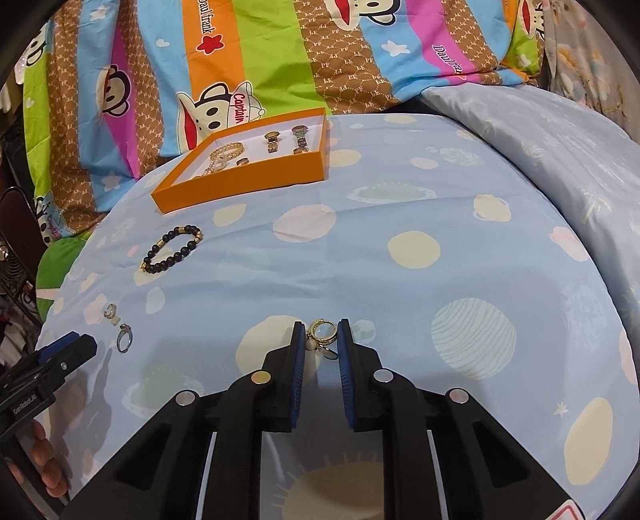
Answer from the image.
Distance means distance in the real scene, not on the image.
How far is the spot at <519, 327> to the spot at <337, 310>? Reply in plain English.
The estimated distance from the spot at <337, 310> to the spot at <519, 327> is 4.2 in.
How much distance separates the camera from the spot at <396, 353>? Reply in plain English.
The spot at <396, 353> sits 4.4 in from the camera.
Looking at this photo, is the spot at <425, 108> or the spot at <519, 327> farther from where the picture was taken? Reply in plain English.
From the camera's viewpoint, the farther of the spot at <425, 108> and the spot at <519, 327> is the spot at <425, 108>.
